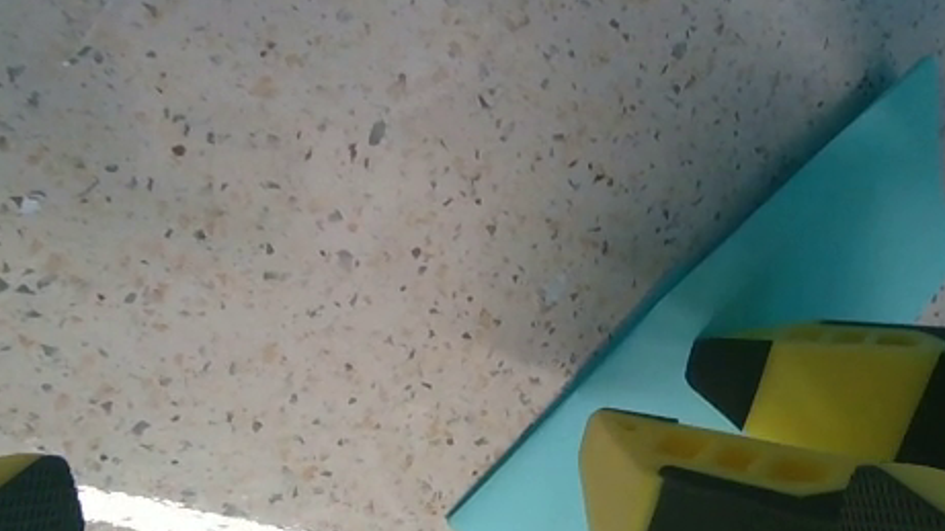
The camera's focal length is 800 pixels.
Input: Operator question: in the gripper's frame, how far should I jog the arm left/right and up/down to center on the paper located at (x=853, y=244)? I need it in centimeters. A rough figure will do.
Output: right: 13 cm, down: 5 cm
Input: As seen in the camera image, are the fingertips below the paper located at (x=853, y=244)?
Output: yes
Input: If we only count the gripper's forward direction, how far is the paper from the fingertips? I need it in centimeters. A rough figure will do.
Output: 16 cm
